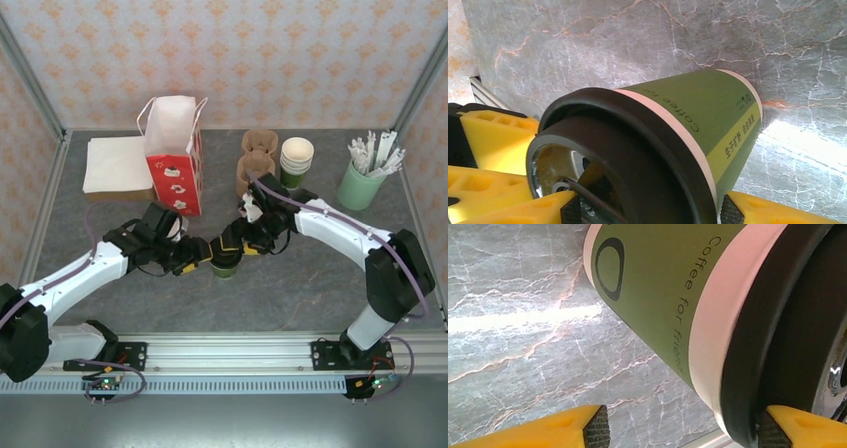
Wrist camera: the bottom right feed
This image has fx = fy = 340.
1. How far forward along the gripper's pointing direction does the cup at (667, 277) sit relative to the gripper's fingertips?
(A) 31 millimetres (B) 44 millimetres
A
